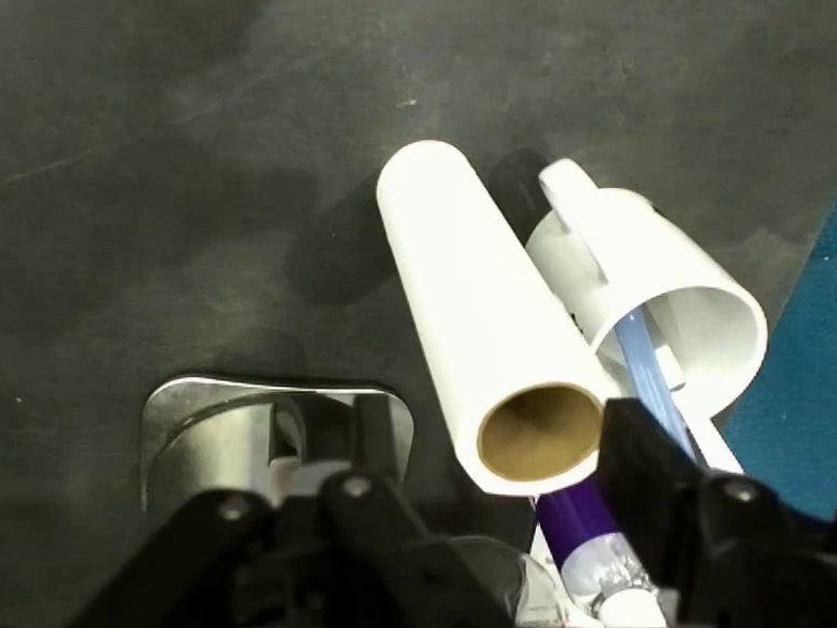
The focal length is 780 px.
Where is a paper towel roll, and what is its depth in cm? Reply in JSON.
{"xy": [524, 385], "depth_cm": 23.0}
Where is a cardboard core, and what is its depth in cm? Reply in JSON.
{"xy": [543, 427], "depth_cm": 26.5}
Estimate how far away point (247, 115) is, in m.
0.380
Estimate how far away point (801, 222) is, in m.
0.451
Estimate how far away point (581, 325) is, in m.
0.368
